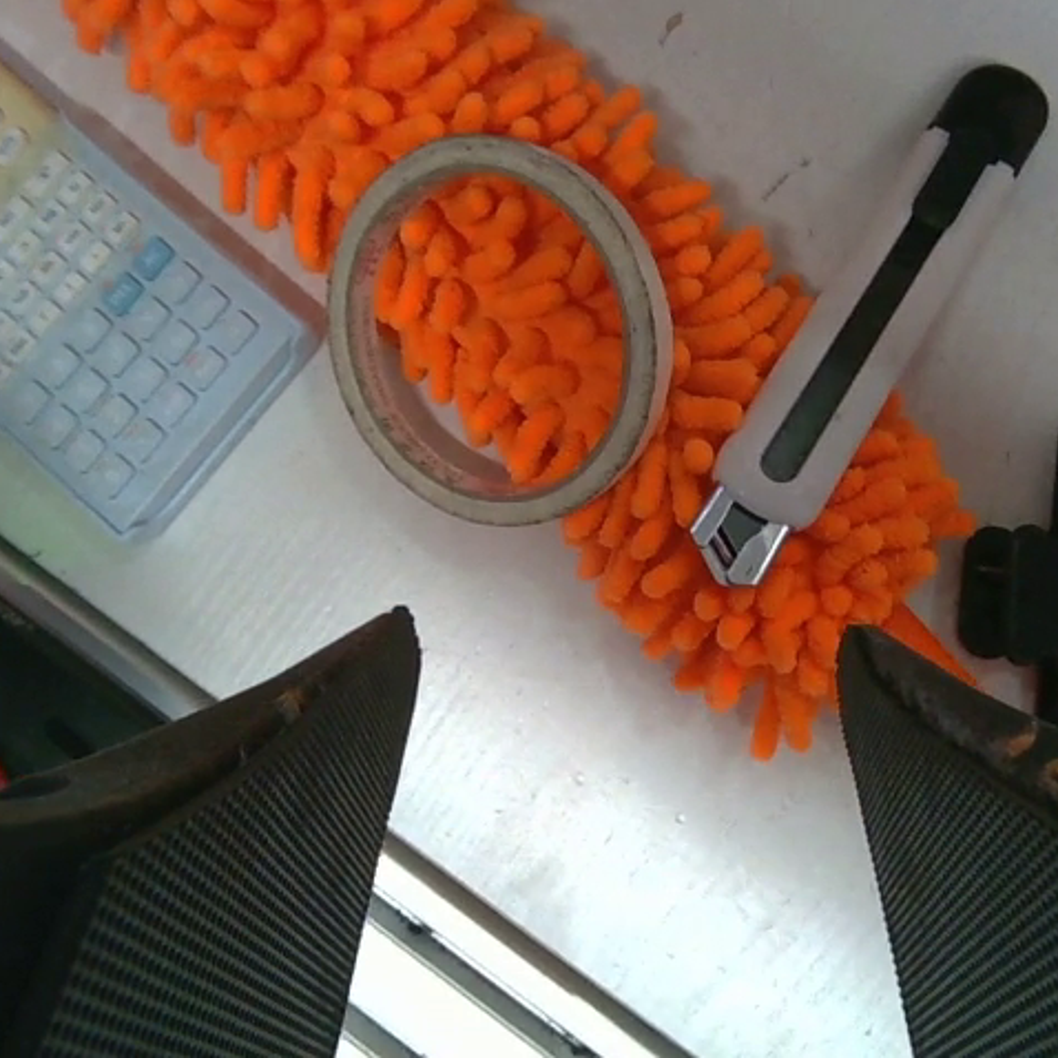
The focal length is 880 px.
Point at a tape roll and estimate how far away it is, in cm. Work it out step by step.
Position in the image: (459, 481)
Opposite edges: (362, 194), (632, 463)
Span in the image = √((632 − 362)² + (463 − 194)²) = 381 px
True span ≈ 9.3 cm
Depth = focal length × true span / span in the image = 880 × 9.3 / 381 = 21.5 cm
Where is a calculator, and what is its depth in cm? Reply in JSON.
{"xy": [96, 328], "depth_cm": 23.9}
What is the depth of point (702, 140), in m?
0.25
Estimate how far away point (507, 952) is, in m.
0.24
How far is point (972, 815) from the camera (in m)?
0.09
